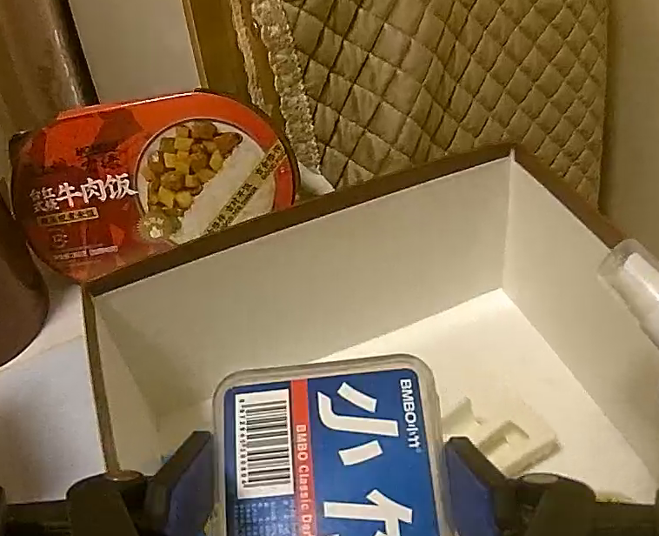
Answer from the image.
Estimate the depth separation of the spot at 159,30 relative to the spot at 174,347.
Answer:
262 millimeters.
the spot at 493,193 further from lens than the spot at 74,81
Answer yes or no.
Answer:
No.
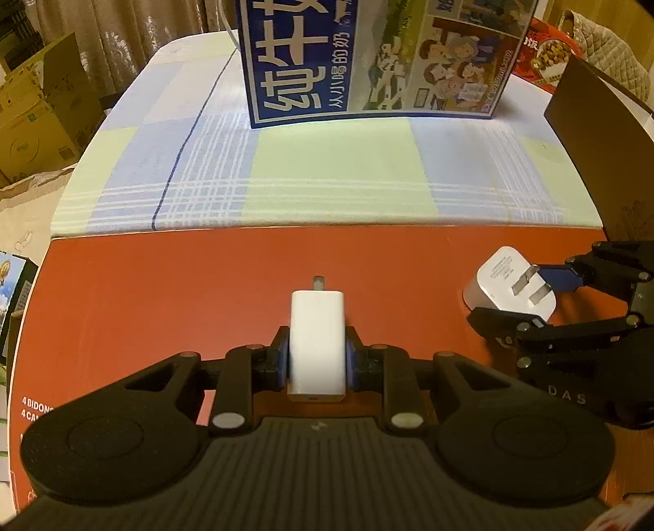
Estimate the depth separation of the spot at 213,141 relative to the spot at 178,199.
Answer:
34 millimeters.
